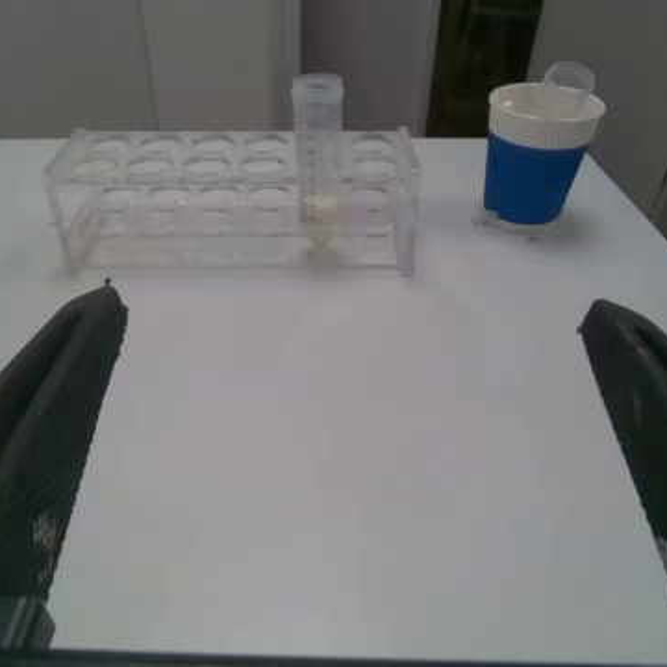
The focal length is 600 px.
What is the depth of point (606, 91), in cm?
144.2
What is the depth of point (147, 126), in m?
1.38
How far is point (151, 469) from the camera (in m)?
0.29
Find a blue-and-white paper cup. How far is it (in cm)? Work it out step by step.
Pixel: (536, 141)
Edge pixels: (540, 225), (548, 86)
Apparent span = √((548 − 540)² + (225 − 86)²) = 139 px
Actual span ≈ 10.0 cm
Distance = focal length × actual span / apparent span = 600 × 10.0 / 139 = 43.2 cm
